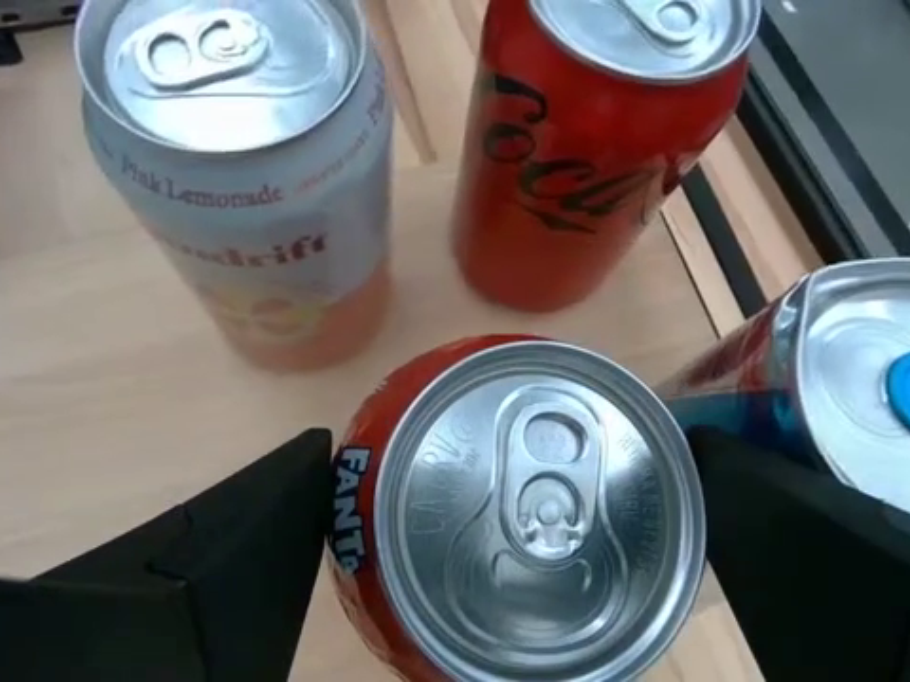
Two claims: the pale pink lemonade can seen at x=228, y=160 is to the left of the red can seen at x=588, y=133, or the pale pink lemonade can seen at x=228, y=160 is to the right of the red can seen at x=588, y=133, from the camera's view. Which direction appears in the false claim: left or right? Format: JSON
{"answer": "right"}
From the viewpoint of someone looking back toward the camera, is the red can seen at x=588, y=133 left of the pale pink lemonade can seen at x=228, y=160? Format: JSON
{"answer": "yes"}
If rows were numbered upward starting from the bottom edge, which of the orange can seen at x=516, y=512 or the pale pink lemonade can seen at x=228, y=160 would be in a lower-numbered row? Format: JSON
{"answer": "the orange can"}
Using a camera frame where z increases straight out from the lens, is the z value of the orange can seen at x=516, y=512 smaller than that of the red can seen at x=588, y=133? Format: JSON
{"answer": "yes"}
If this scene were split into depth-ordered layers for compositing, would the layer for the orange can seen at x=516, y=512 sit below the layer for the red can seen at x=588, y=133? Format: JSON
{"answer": "no"}
